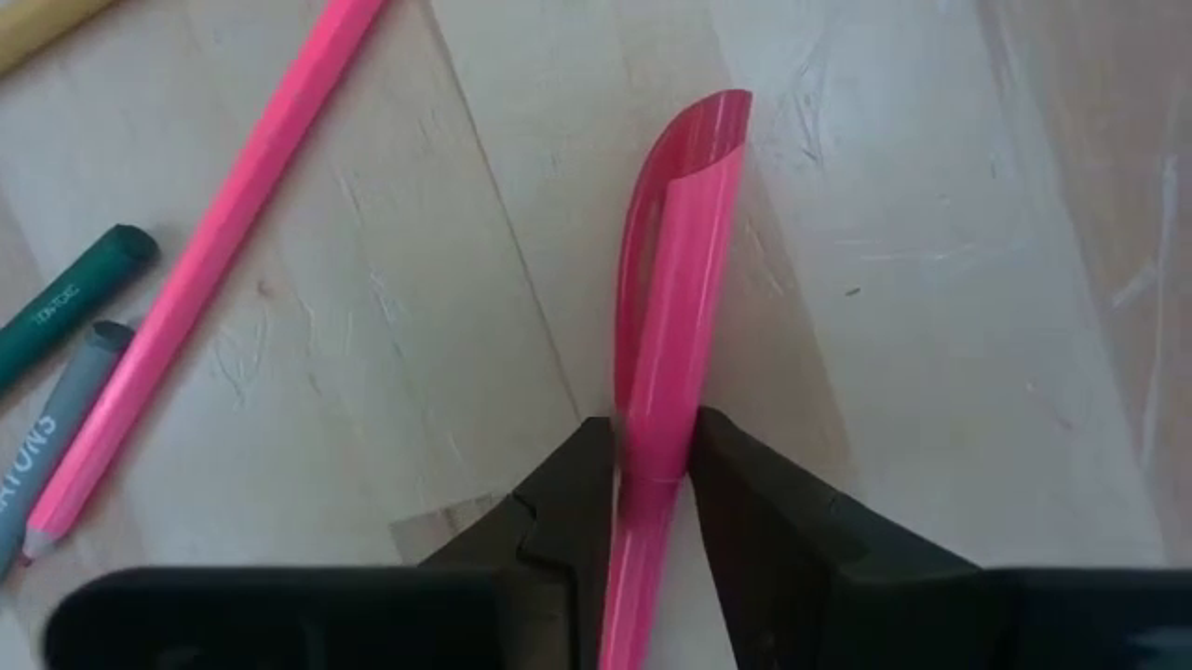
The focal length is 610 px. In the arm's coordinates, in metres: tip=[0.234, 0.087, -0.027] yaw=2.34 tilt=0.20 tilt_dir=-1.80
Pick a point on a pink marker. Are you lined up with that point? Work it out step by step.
Pink marker: at (667, 345)
Going straight down, the gripper lands at: (656, 442)
Offset right in the picture ≈ 0.000 m
Offset up in the picture ≈ 0.021 m
Picture right, in the arm's axes = (cos(yaw), sin(yaw)) = (cos(2.34), sin(2.34)) = (-0.696, 0.718)
Picture up, in the arm's axes = (-sin(yaw), cos(yaw)) = (-0.718, -0.696)
Move = offset right × picture right + offset up × picture up = 0.000 × (-0.696, 0.718) + 0.021 × (-0.718, -0.696) = (-0.015, -0.015) m
New position = tip + move = (0.234, 0.087) + (-0.015, -0.015) = (0.219, 0.072) m
Length of the move = √((-0.015)² + (-0.015)²) = 0.021 m
Lined up (within 0.02 m)? 0.021 ≥ 0.02, so no
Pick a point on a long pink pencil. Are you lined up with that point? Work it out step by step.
Long pink pencil: at (215, 270)
Going straight down, the gripper lands at: (656, 442)
Offset right in the picture ≈ -0.074 m
Offset up in the picture ≈ 0.031 m
Picture right, in the arm's axes = (cos(yaw), sin(yaw)) = (cos(2.34), sin(2.34)) = (-0.696, 0.718)
Picture up, in the arm's axes = (-sin(yaw), cos(yaw)) = (-0.718, -0.696)
Move = offset right × picture right + offset up × picture up = -0.074 × (-0.696, 0.718) + 0.031 × (-0.718, -0.696) = (0.029, -0.075) m
New position = tip + move = (0.234, 0.087) + (0.029, -0.075) = (0.263, 0.012) m
Length of the move = √(0.029² + (-0.075)²) = 0.080 m
Lined up (within 0.02 m)? 0.080 ≥ 0.02, so no
